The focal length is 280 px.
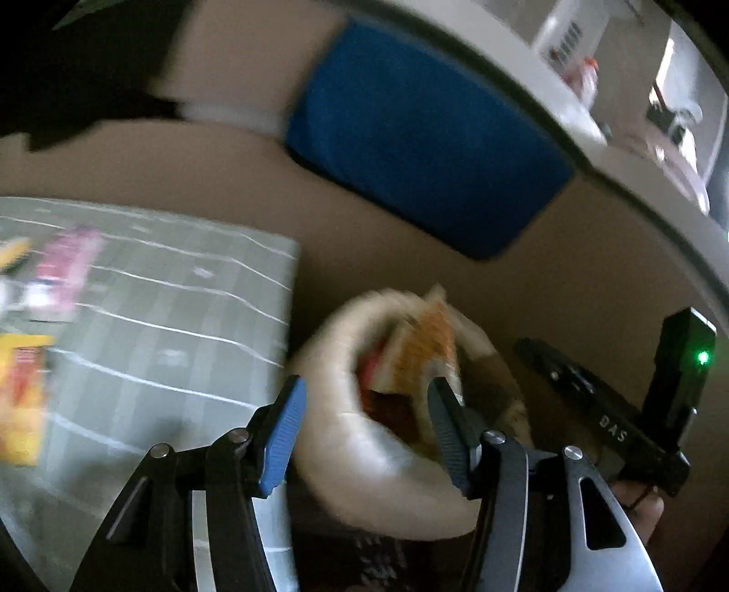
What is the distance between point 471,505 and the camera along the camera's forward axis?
150 mm

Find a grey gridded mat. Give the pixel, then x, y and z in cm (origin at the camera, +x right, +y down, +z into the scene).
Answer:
(182, 328), at (-14.3, 1.7, 18.5)

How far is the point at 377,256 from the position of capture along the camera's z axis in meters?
0.391

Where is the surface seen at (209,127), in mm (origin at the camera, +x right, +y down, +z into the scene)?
(-171, -199, 226)

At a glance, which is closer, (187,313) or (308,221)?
(187,313)

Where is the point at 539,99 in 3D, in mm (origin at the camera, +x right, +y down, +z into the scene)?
(210, -251, 217)

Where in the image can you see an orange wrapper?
(423, 350)

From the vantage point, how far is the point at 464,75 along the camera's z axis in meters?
0.219

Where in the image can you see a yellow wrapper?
[23,391]

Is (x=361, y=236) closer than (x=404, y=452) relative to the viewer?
No

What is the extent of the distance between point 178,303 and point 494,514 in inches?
9.70

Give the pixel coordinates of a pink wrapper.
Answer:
(63, 268)

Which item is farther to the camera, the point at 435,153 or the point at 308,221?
the point at 308,221

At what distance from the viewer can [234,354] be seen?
0.196m

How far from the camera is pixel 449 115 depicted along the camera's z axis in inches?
9.98

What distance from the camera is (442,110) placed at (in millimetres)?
249

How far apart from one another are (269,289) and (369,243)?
16.0 centimetres

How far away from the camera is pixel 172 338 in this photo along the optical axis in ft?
0.575

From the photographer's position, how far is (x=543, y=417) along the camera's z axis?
317 mm

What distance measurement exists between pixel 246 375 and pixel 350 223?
233 millimetres

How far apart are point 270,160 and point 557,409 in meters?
0.481
